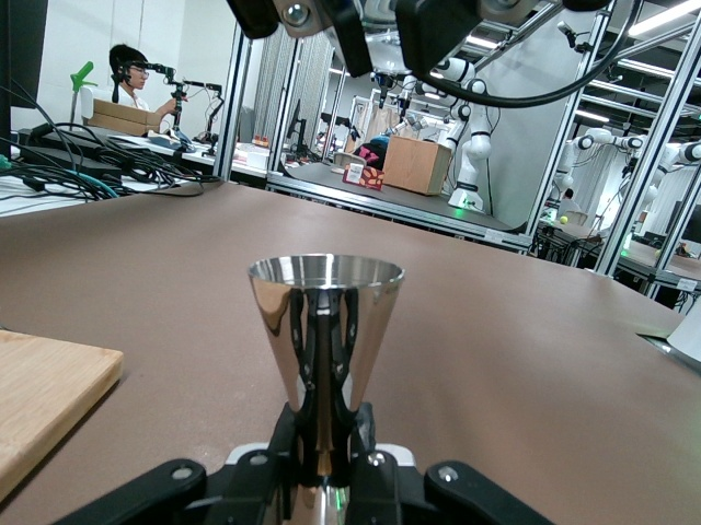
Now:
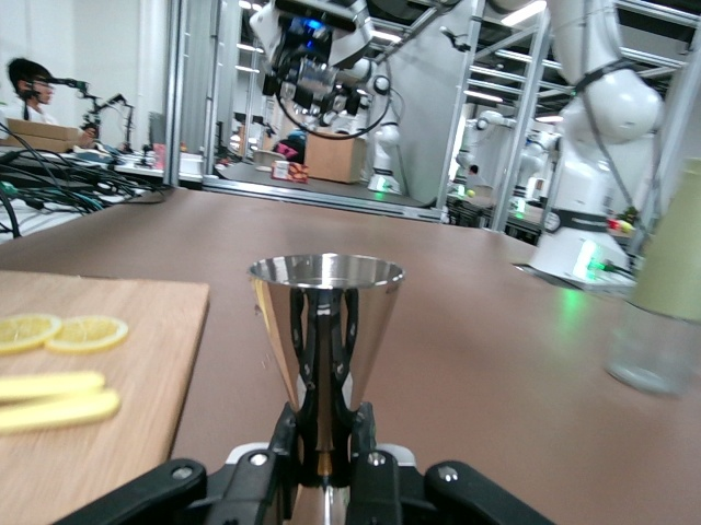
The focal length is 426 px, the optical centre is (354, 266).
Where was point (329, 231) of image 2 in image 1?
[384, 254]
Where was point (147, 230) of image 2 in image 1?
[142, 230]
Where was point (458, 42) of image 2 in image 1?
[578, 40]
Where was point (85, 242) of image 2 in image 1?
[36, 240]
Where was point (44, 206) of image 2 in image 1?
[44, 187]
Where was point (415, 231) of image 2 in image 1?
[498, 264]
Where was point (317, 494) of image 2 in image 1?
moved
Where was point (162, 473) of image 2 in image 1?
on the gripper
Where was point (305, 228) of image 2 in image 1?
[355, 246]
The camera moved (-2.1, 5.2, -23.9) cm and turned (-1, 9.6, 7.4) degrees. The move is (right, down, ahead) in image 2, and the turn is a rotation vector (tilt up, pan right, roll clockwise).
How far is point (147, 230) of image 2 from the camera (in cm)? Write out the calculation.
Match in image 1: (142, 230)
Lens distortion: small
Without the rotation = (142, 230) rotated by (1, -9.6, -7.4) degrees = (40, 254)
Parallax in x = 40 - 147 = -107 px
Pixels from centre = 40 - 354 = -314 px
Depth = (focal length * move right - pixels from centre * move ahead) / parallax = (426 * (-2.1) - (-314) * (-23.9)) / (-107) = (-894.6 - 7504.6) / (-107) = -8399.2 / (-107) = 78.5 cm
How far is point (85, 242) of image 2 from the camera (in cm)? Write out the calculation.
Match in image 1: (36, 240)
Lens distortion: small
Without the rotation = (36, 240) rotated by (1, -9.6, -7.4) degrees = (-94, 281)
Parallax in x = -94 - 85 = -179 px
Pixels from centre = -94 - 354 = -448 px
Depth = (focal length * move right - pixels from centre * move ahead) / parallax = (426 * (-2.1) - (-448) * (-23.9)) / (-179) = (-894.6 - 10707.2) / (-179) = -11601.8 / (-179) = 64.8 cm
